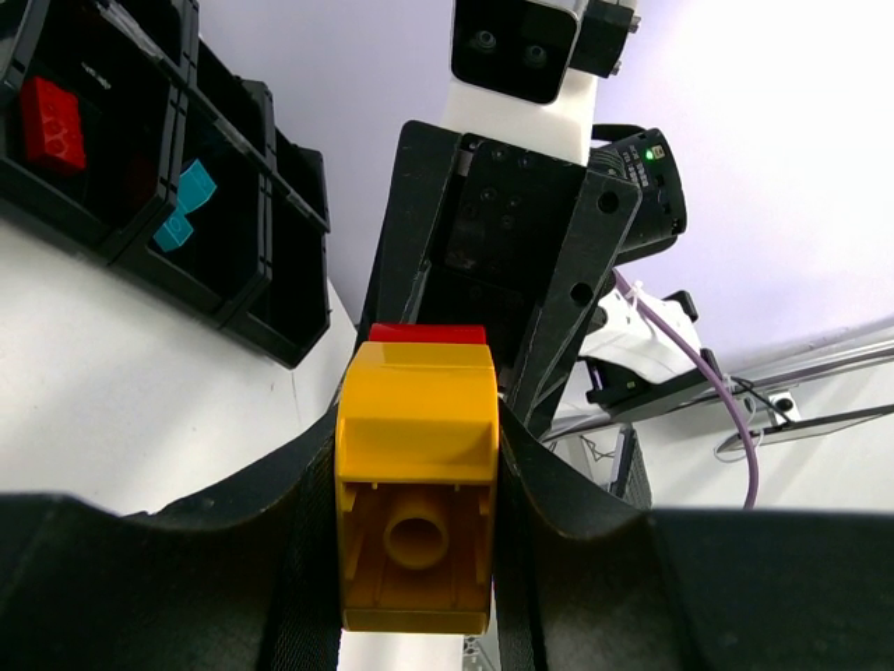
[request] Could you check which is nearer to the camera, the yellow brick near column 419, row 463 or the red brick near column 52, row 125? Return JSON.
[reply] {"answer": "yellow brick"}
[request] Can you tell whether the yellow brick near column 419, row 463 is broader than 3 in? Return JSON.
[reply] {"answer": false}
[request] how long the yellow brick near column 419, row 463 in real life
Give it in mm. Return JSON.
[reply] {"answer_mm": 71}
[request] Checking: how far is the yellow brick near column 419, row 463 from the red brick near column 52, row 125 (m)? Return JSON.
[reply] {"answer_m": 0.455}
